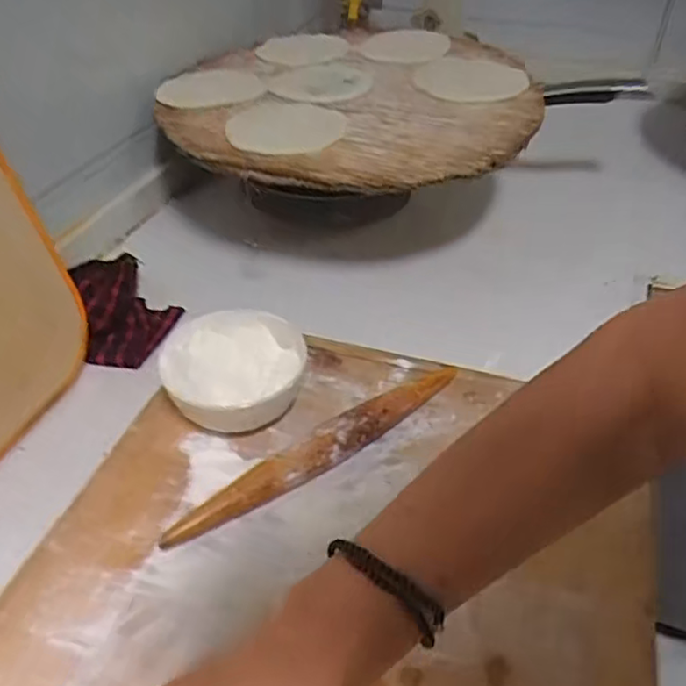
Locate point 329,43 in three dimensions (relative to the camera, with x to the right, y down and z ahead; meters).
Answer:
(-0.018, -0.399, 0.871)

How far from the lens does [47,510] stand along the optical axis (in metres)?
0.505

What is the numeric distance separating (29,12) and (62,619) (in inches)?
23.27

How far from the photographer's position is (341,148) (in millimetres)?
625

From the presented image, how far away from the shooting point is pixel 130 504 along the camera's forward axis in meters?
0.468

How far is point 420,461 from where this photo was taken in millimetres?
491

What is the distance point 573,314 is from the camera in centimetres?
75.9

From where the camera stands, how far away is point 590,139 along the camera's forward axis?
0.859 meters

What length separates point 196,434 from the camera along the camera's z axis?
510 mm

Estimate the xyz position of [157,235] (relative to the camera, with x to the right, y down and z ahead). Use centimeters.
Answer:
(-20.9, -12.1, 74.4)

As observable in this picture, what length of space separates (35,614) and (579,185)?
2.773 ft

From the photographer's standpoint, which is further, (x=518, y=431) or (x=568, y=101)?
(x=568, y=101)

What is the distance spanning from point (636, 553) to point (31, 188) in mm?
760

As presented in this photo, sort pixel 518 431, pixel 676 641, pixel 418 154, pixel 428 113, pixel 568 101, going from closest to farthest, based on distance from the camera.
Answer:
pixel 518 431
pixel 418 154
pixel 428 113
pixel 568 101
pixel 676 641

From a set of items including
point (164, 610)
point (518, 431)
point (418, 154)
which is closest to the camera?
point (518, 431)

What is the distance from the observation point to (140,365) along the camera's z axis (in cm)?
60.7

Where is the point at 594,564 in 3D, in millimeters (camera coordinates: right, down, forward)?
(163, 144, 423)

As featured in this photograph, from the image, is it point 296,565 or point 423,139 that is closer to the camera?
point 296,565

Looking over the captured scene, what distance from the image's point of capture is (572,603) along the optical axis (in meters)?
0.406

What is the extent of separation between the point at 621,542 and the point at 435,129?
42.5 centimetres

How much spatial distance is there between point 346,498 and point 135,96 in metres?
0.517

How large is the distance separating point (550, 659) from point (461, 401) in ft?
0.705

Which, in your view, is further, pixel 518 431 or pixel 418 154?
pixel 418 154
